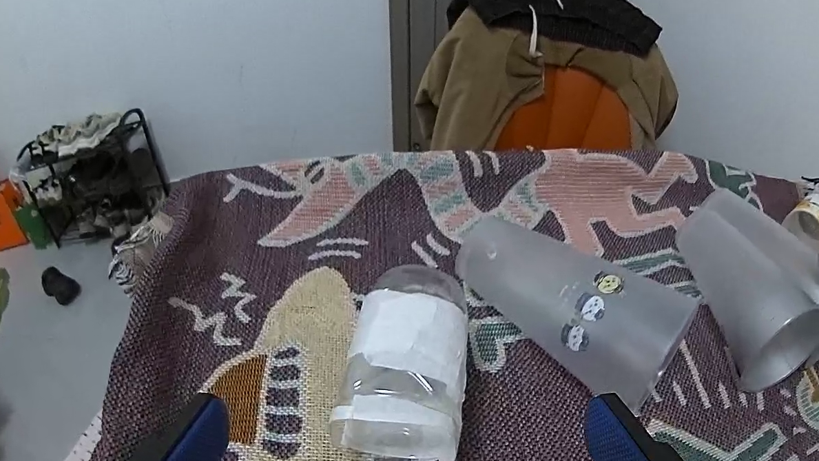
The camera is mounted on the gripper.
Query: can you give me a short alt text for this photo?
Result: frosted cups and a clear bottle lying on a colorful woven cloth.
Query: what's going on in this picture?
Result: a clear bottle with white labels and some frosted plastic cups lie on a patterned cloth, with a shoe rack and a chair draped with clothes in the background.
Query: In terms of distance to the camera, which is greater: the white label located at x=410, y=329 or the shoe rack located at x=90, y=178?
Result: the shoe rack
Query: Give your best guess for how wide the white label located at x=410, y=329 is.
Result: about 5.8 centimetres
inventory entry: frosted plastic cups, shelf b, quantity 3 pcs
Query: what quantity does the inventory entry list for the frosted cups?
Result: 3 pcs
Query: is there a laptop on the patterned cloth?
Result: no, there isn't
